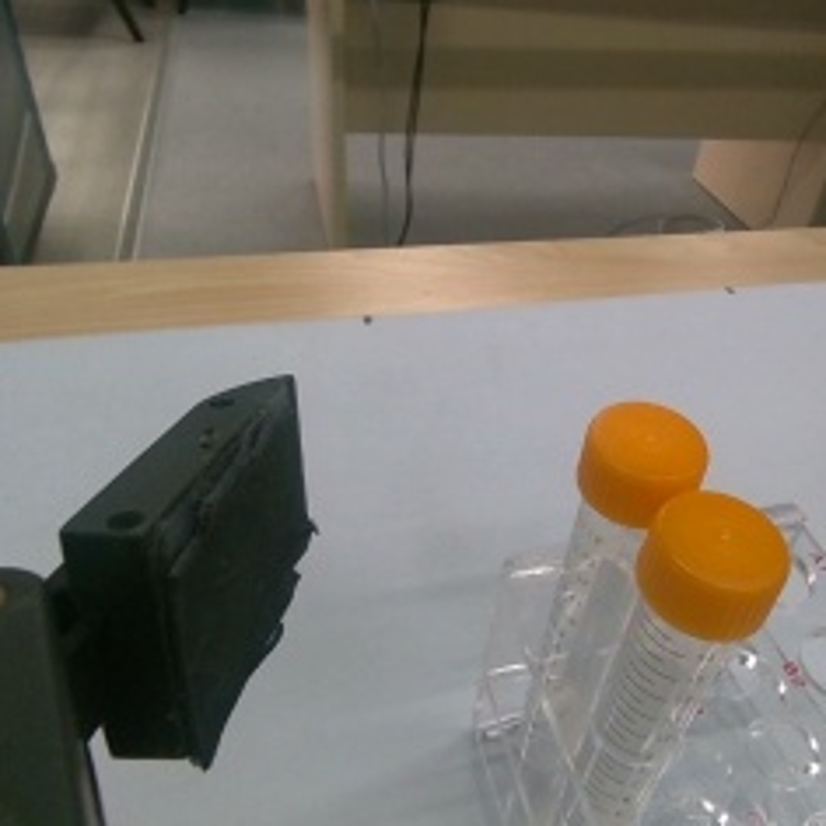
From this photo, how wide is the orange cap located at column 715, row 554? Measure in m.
Best guess: 0.020 m.

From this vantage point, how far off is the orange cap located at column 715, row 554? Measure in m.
Somewhere near 0.108 m.

